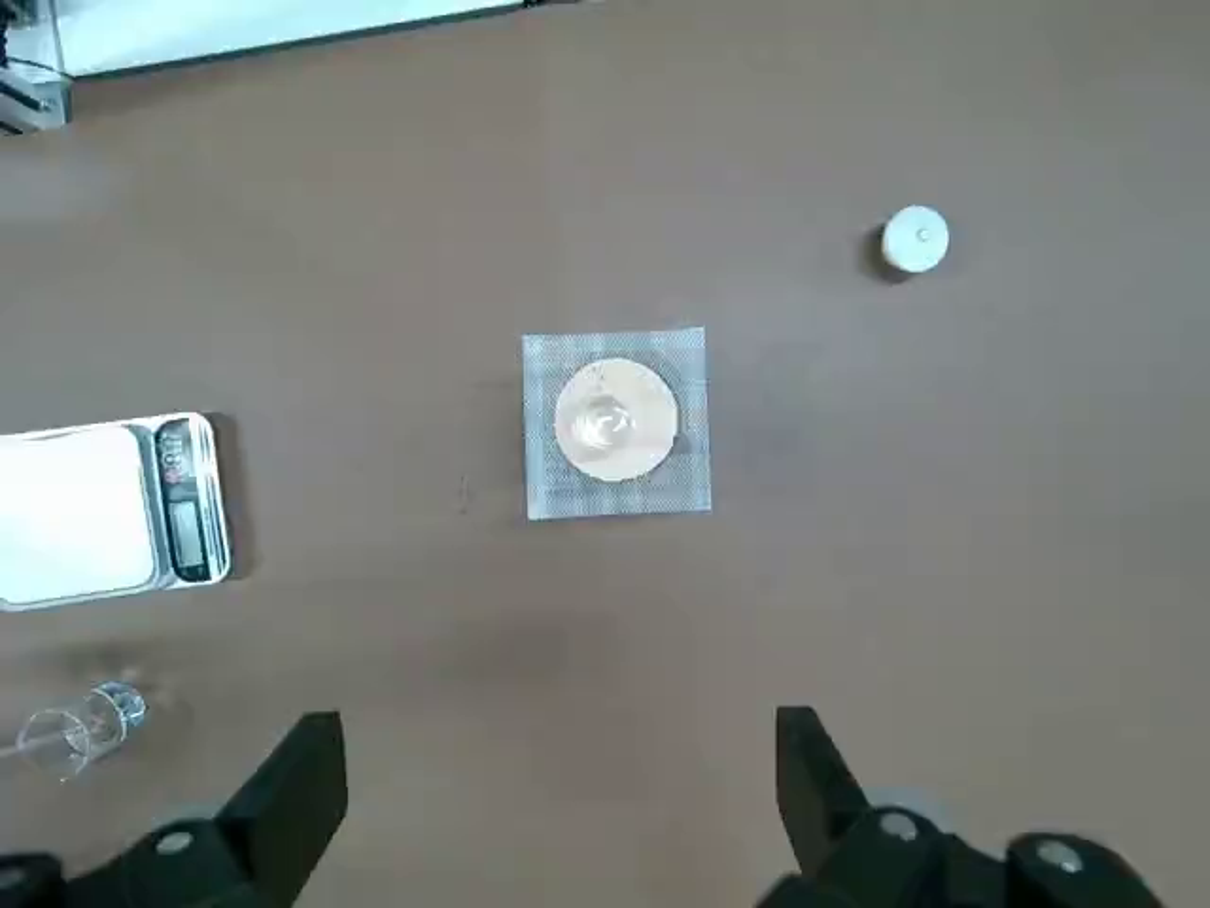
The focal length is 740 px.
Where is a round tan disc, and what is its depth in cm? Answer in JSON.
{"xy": [615, 411], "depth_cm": 49.5}
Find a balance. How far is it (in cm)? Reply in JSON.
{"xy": [110, 506], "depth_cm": 60.7}
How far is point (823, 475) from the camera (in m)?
0.620
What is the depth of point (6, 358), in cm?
64.4
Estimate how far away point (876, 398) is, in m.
0.616
